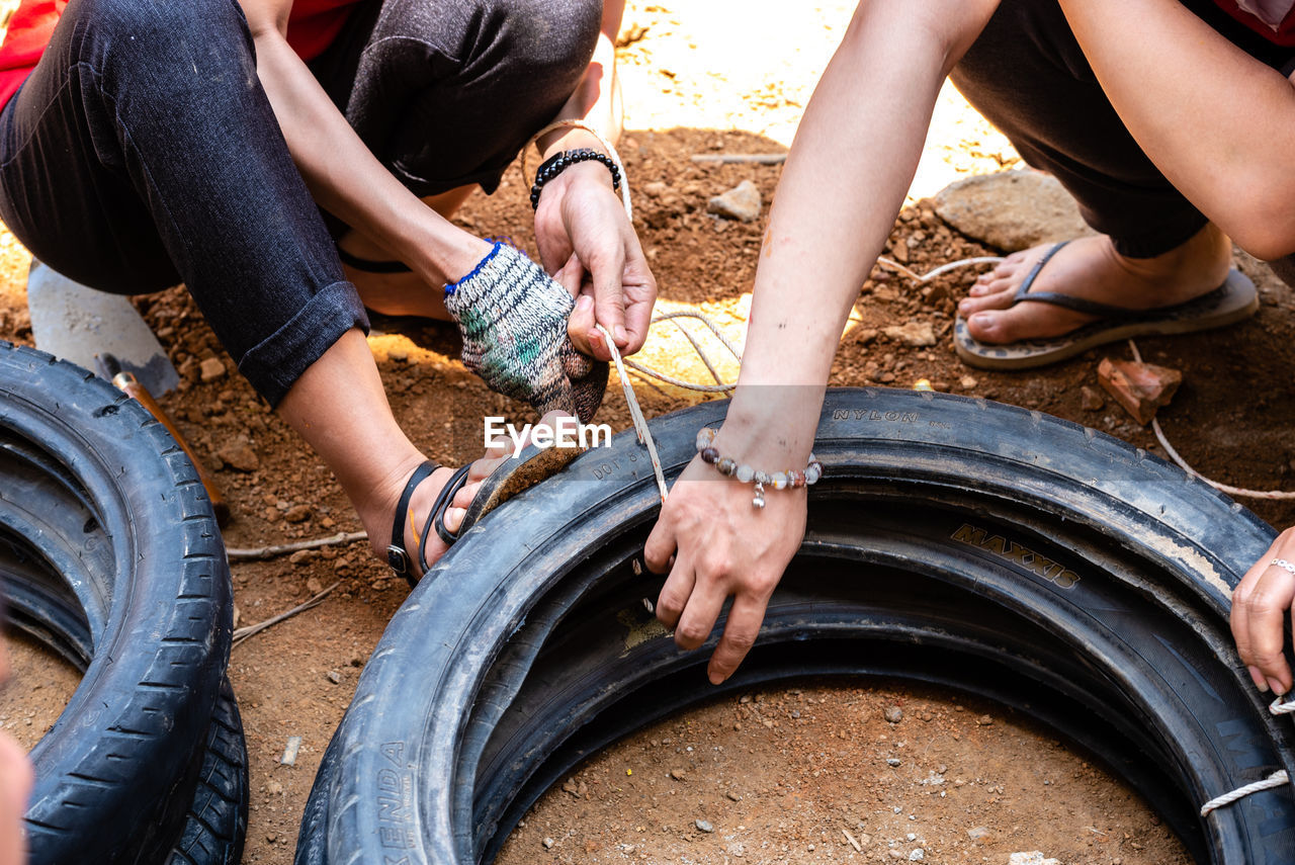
Query: What's the z-distance of the flip flop sandal near (1109,324) from the camera?
Result: roughly 1.38m
Query: Okay, and how long is the flip flop sandal near (1109,324)?
Result: roughly 0.27m
Query: From where this photo was taken, how far away is the beaded stone bracelet near (752,472)?
Result: roughly 0.94m
Query: From the image, estimate how long the beaded stone bracelet near (752,472) really is.
Result: roughly 0.08m
Query: Let me know whether the striped knit glove near (523,336) exceeds 0.041m in width.
Result: yep
Query: For my lab report, what is the width of the flip flop sandal near (1109,324)?
Result: roughly 0.10m
